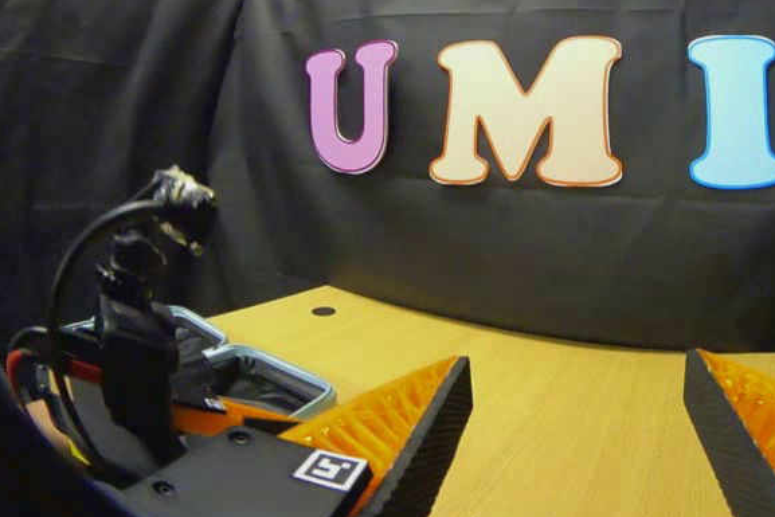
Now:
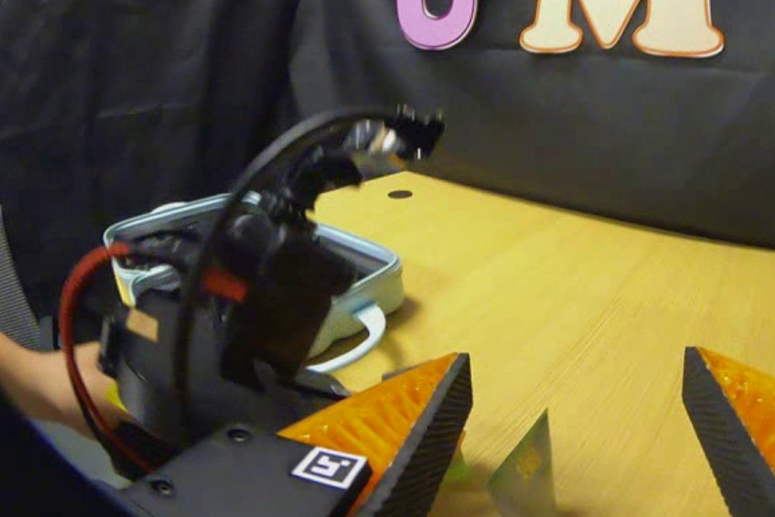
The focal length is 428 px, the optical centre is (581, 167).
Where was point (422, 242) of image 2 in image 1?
[351, 360]
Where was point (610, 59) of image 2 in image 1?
[516, 191]
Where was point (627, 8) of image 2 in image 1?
[531, 140]
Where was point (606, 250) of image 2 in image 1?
[523, 370]
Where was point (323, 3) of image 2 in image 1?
[240, 109]
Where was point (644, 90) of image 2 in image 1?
[549, 219]
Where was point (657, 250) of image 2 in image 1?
[571, 367]
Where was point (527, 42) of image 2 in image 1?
[436, 173]
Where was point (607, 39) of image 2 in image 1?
[512, 171]
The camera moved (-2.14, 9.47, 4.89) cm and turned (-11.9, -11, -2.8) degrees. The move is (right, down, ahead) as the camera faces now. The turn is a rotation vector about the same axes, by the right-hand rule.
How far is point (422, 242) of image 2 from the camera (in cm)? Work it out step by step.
Same point in image 1: (351, 360)
Lens distortion: too large to triangulate
Estimated depth ≈ 66.9 cm
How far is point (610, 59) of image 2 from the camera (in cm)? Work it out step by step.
Same point in image 1: (516, 191)
Lens distortion: too large to triangulate
Estimated depth ≈ 73.7 cm
